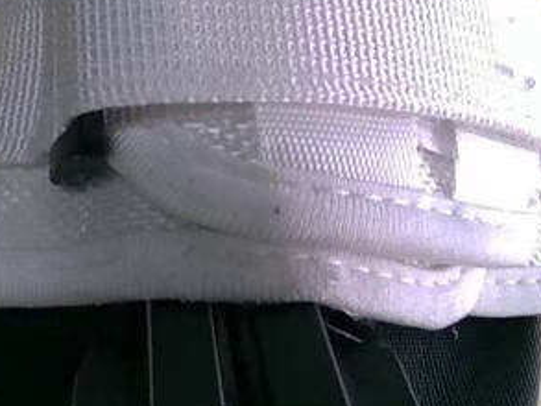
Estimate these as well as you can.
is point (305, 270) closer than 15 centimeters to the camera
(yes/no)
Yes
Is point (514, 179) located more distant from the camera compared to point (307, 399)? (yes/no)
Yes
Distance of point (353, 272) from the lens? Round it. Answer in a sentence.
The range from the camera to point (353, 272) is 8 centimeters.
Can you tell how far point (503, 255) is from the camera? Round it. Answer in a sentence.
Seen from the camera, point (503, 255) lies at a depth of 9 centimeters.
